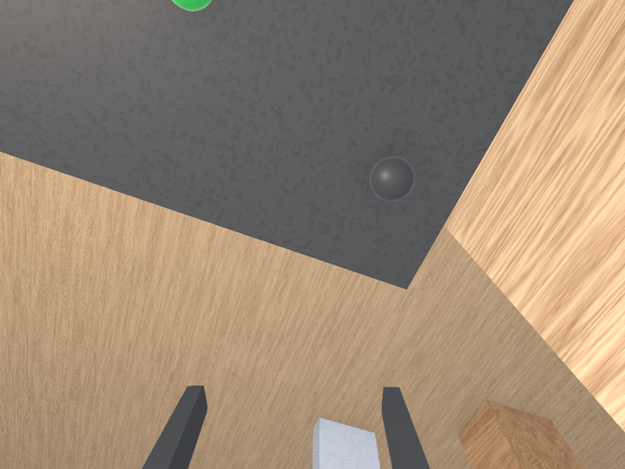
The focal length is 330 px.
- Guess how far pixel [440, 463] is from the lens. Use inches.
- The depth is 66.6 inches.
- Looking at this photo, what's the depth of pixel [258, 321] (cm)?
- 135.8 centimeters, roughly.
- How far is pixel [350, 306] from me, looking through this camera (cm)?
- Depth: 131.6 centimeters.
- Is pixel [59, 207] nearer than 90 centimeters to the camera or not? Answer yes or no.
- no
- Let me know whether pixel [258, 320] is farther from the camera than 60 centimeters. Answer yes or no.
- yes
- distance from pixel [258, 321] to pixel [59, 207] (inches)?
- roughly 32.5 inches
